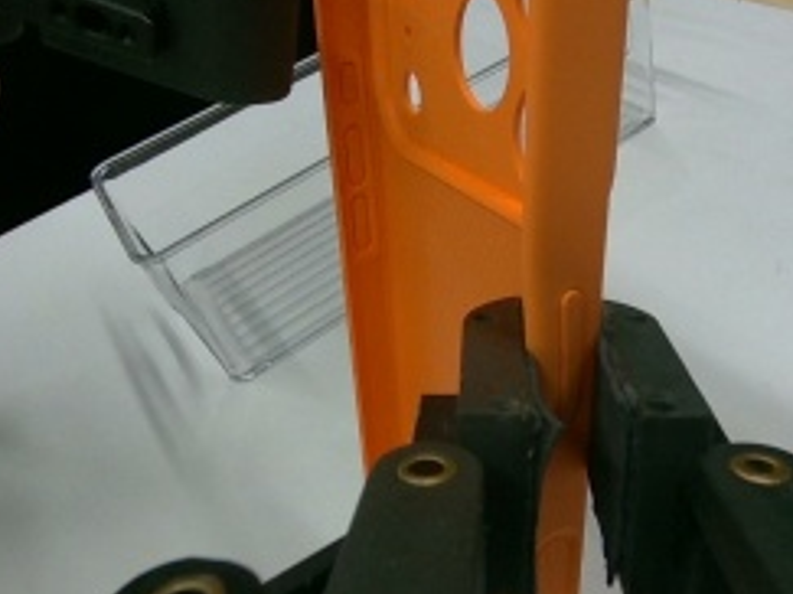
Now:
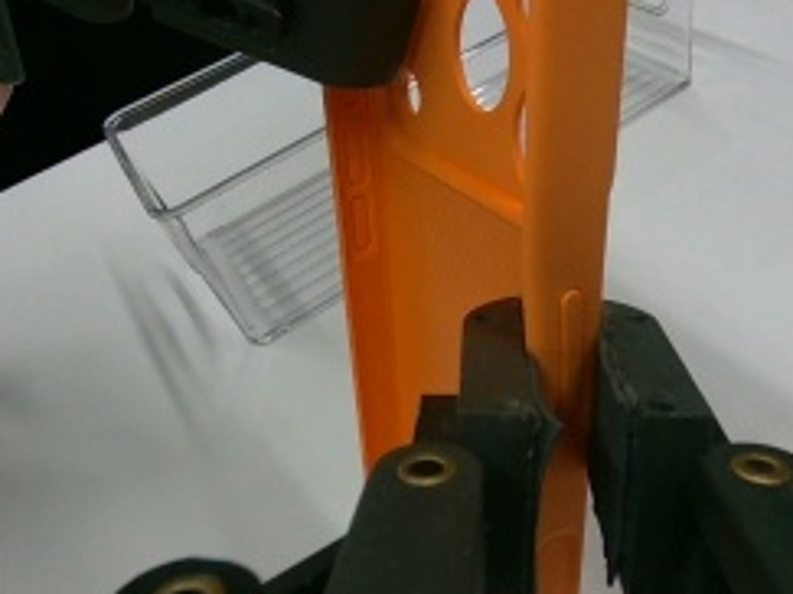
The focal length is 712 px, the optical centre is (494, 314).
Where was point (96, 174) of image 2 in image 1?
[84, 222]
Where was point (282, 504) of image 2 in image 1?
[262, 534]
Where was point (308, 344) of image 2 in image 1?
[289, 380]
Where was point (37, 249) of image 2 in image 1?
[29, 294]
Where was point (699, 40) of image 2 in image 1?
[662, 79]
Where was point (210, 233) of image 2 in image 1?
[194, 275]
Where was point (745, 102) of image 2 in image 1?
[705, 137]
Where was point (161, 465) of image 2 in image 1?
[146, 500]
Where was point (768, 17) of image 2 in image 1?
[728, 55]
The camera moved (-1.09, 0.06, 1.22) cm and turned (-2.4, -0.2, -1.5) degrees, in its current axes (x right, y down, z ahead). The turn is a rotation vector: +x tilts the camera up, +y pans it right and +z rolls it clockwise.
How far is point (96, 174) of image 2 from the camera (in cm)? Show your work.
In image 1: (84, 222)
Lens distortion: small
Corrected for the turn = (84, 222) rotated by (2.4, 0.2, 1.5) degrees = (88, 181)
Parallax in x = 88 - 96 = -8 px, too small to triangulate
Depth ≈ 42.2 cm
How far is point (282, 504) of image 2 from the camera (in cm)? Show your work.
In image 1: (262, 534)
Lens distortion: small
Corrected for the turn = (262, 534) rotated by (2.4, 0.2, 1.5) degrees = (262, 495)
Parallax in x = 262 - 282 = -20 px
Pixels from centre = 262 - 494 = -232 px
Depth = (focal length × move right - pixels from centre × move ahead) / parallax = (712 × (-1.09) - (-232) × 1.22) / (-20) = (-776.08 - (-283.04)) / (-20) = -493.04 / (-20) = 24.7 cm
